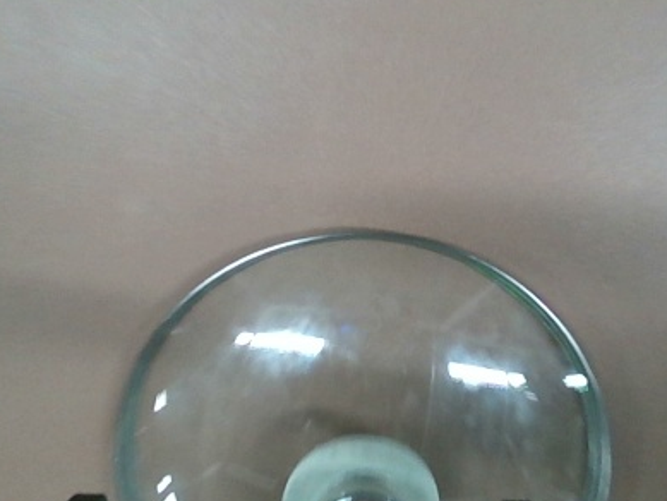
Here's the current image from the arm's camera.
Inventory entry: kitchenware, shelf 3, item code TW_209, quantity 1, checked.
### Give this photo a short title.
Clear lid on a brownish surface

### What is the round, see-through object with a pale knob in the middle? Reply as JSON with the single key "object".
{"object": "pot lid"}

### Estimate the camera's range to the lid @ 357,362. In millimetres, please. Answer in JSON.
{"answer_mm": 312}

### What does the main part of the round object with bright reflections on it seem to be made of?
It seems to be made of clear glass.

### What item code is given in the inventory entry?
TW_209

